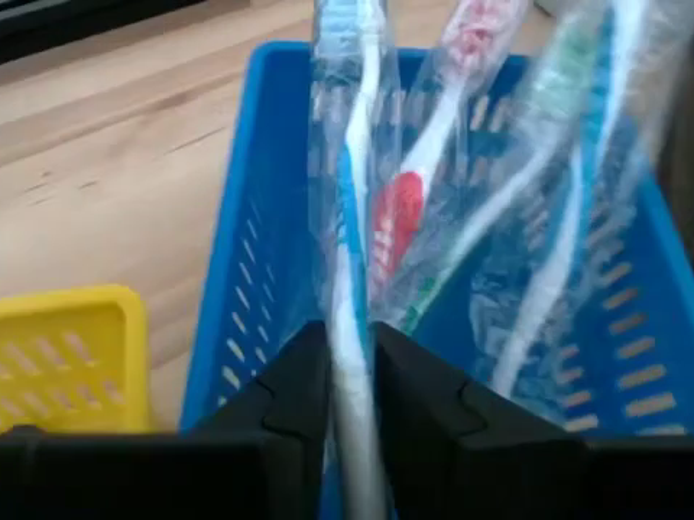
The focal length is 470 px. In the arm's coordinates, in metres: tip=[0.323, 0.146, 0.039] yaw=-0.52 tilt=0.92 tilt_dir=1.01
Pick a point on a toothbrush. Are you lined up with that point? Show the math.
Toothbrush: at (349, 312)
Going straight down, the gripper lands at: (349, 346)
Gap right in the picture ≈ -0.002 m
Gap up in the picture ≈ -0.002 m
Picture right, in the arm's axes = (cos(yaw), sin(yaw)) = (cos(-0.52), sin(-0.52)) = (0.868, -0.497)
Picture up, in the arm's axes = (-sin(yaw), cos(yaw)) = (0.497, 0.868)
Move = gap right · picture right + gap up · picture up = -0.002 · (0.868, -0.497) + (-0.002) · (0.497, 0.868) = (-0.003, -0.001) m
Target = tip + move = (0.323, 0.146) + (-0.003, -0.001) = (0.320, 0.145) m
Length of the move = √((-0.003)² + (-0.001)²) = 0.003 m
Lined up (within 0.02 m)? 0.003 < 0.02, so yes
